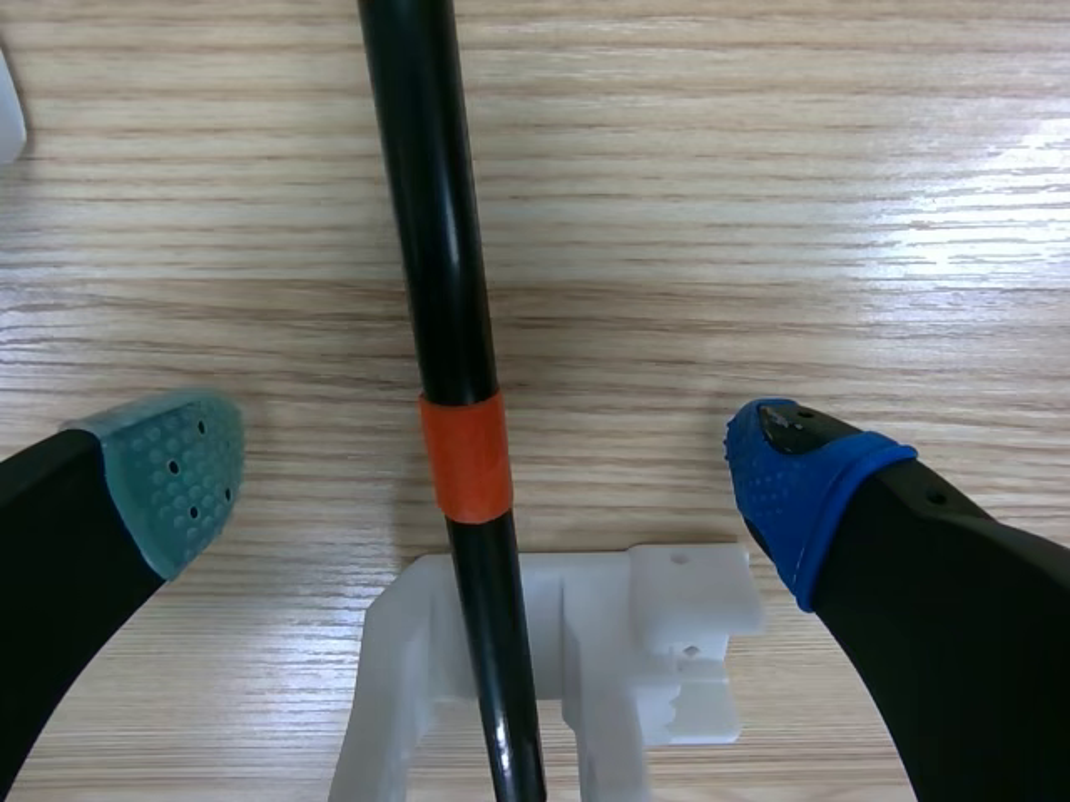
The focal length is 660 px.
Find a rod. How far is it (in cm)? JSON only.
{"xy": [410, 34], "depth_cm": 7.7}
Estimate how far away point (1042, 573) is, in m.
0.06
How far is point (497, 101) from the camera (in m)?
0.10
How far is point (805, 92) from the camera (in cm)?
10.0
